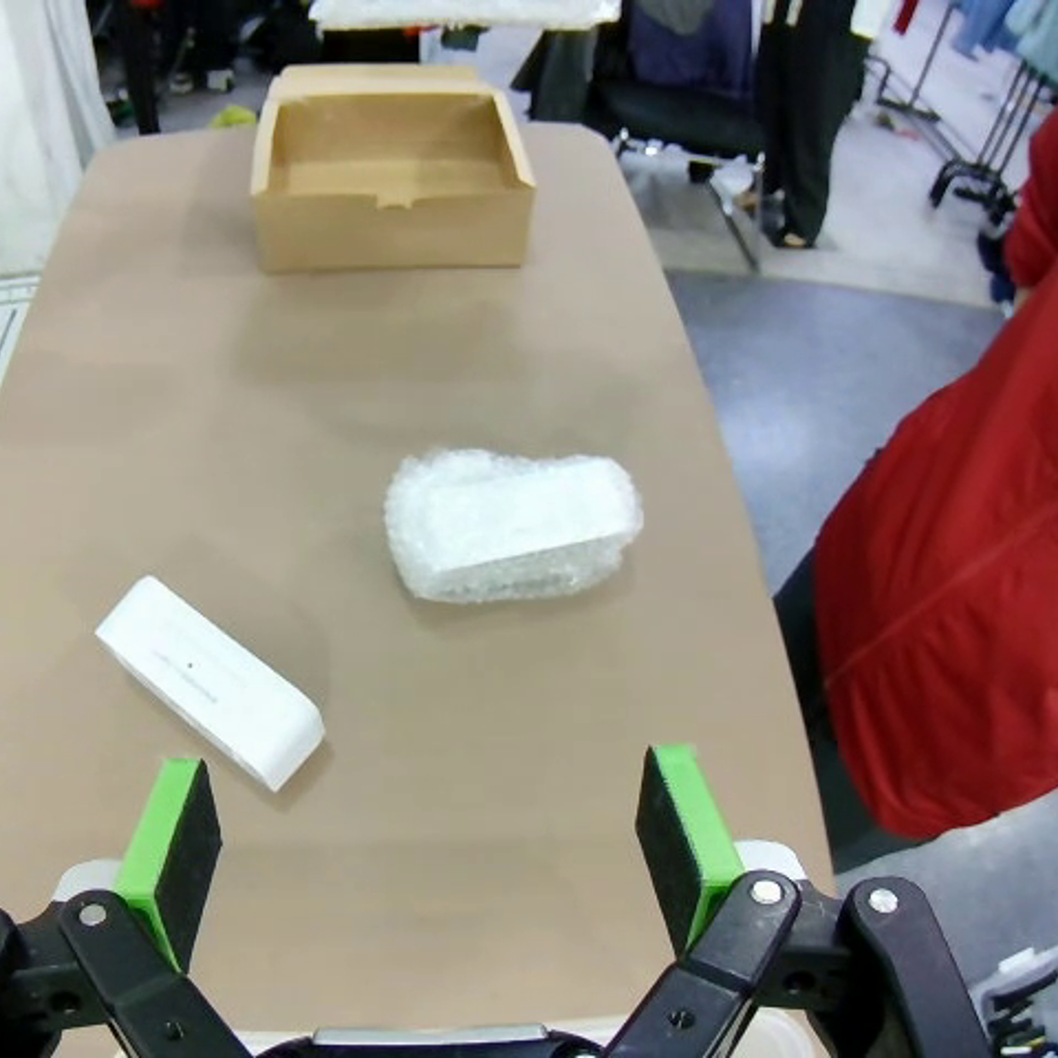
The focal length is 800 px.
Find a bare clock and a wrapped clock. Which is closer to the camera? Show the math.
Bare clock: at (210, 682), depth ≈ 41.7 cm
Wrapped clock: at (508, 527), depth ≈ 46.3 cm
Depths: 41.7 < 46.3
Answer: bare clock
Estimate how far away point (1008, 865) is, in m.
1.258
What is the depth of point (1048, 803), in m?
1.324
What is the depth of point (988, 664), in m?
0.442
